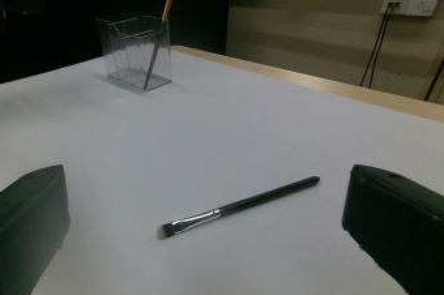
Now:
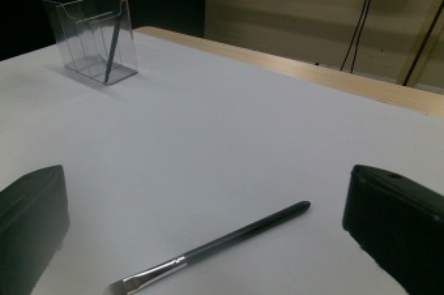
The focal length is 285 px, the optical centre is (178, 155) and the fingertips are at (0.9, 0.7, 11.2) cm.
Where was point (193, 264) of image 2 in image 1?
[225, 216]
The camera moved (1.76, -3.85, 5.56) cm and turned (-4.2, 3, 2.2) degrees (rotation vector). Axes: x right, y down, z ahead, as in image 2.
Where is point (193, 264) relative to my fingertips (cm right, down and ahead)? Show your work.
Match in image 1: (225, 216)
Lens distortion: small
With the camera's turn undone = (225, 216) rotated by (4.2, -3, -2.2) degrees = (211, 193)
Parallax in y = 193 − 264 = -71 px
Pixels from centre = 193 − 155 = 38 px
Depth = (focal length × move down − pixels from centre × move ahead) / parallax = (285 × (-3.85) − 38 × 5.56) / (-71) = (-1097.25 − 211.28) / (-71) = -1308.53 / (-71) = 18.4 cm
Right of the camera = (x − centre x) × depth / focal length = (193 − 178) × 18.4 / 285 = 1.0 cm
Down from the camera = (y − centre y) × depth / focal length = (264 − 155) × 18.4 / 285 = 7.0 cm
Offset = (right, down, depth) − fingertips = (1.0, 7.0, 18.4) − (0.9, 0.7, 11.2) = (0.1, 6.3, 7.2) cm
Between the fingers? no
